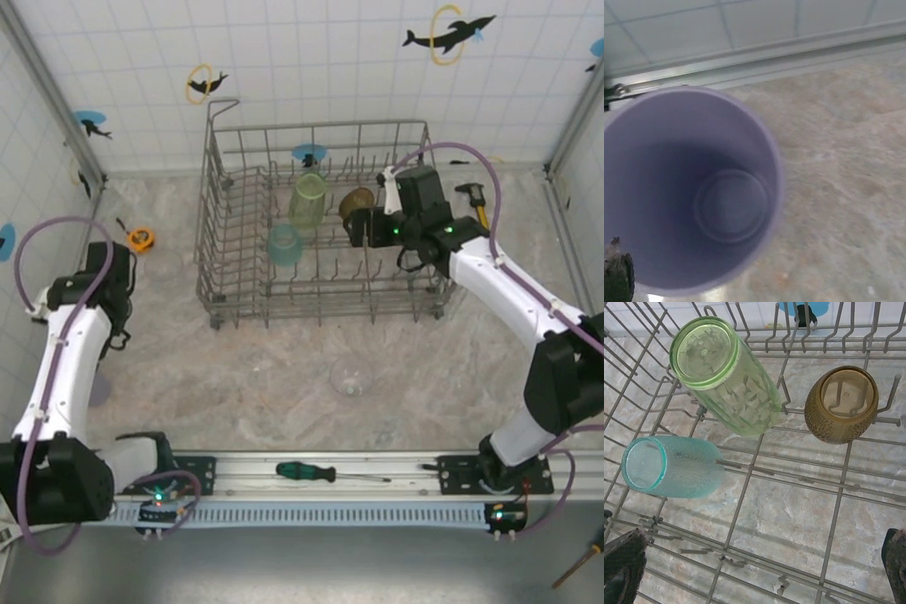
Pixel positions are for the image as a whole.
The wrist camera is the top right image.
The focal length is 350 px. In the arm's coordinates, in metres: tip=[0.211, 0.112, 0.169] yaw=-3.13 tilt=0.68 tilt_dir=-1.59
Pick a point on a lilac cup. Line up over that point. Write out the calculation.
Lilac cup: at (680, 193)
Spot straight below the gripper: (790, 243)
Error right in the image ≈ -0.078 m
Error up in the image ≈ 0.036 m
Image right, in the arm's axes = (cos(yaw), sin(yaw)) = (cos(-3.13), sin(-3.13)) = (-1.000, -0.012)
Image up, in the arm's axes = (-sin(yaw), cos(yaw)) = (0.012, -1.000)
Move = error right * image right + error up * image up = -0.078 * (-1.000, -0.012) + 0.036 * (0.012, -1.000) = (0.078, -0.035) m
Goal = tip + move = (0.211, 0.112) + (0.078, -0.035) = (0.289, 0.077) m
Length of the move = sqrt(0.078^2 + (-0.035)^2) = 0.085 m
Already lined up (within 0.02 m)? 0.085 >= 0.02, so no
